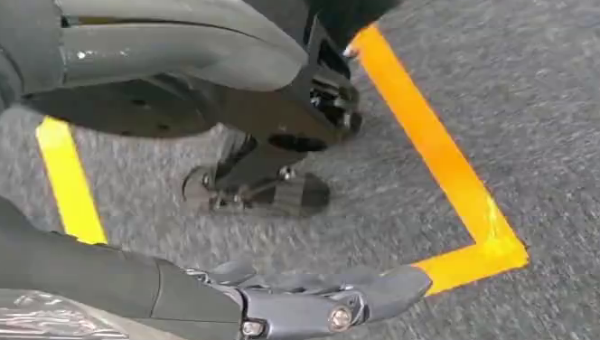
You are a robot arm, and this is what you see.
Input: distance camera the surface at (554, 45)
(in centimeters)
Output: ~30.5 cm.
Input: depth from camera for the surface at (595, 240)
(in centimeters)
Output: ~26.5 cm.
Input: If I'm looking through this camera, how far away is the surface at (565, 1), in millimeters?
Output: ~313 mm.
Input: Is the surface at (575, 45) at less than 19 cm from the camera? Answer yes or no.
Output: No.
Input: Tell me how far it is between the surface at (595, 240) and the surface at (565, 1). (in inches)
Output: ~7.4 in.
